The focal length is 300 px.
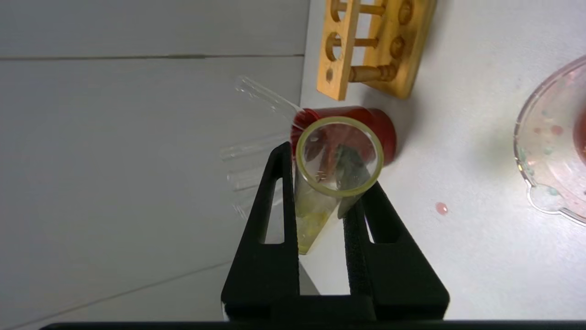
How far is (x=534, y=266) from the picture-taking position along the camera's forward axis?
212 millimetres

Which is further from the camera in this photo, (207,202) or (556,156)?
(207,202)

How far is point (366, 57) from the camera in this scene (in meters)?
0.315

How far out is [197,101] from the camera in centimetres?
42.3

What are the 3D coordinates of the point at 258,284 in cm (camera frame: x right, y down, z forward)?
(-0.8, 2.9, 7.1)

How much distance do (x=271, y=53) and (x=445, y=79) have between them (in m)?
0.262

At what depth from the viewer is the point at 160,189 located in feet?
1.526

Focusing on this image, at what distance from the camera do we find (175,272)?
56.2cm

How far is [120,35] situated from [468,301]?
46.2cm

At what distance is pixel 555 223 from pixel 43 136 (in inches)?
20.21

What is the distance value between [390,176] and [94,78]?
36.9 cm

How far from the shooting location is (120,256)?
0.490 meters

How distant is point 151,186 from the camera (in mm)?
455

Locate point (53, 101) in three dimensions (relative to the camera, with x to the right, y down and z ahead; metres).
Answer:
(-0.281, -0.073, 0.346)

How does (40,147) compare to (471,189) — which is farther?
(40,147)

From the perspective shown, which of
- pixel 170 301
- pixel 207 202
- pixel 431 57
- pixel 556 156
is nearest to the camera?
pixel 556 156

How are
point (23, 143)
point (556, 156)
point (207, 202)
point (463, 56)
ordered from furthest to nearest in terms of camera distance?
1. point (207, 202)
2. point (23, 143)
3. point (463, 56)
4. point (556, 156)

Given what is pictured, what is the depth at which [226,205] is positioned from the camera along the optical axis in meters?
0.540

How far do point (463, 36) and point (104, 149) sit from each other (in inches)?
16.97

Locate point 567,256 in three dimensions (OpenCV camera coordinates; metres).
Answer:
(0.184, 0.062, 0.193)

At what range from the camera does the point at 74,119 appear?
0.365 metres

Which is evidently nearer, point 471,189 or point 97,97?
point 471,189

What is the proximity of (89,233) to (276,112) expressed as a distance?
344mm
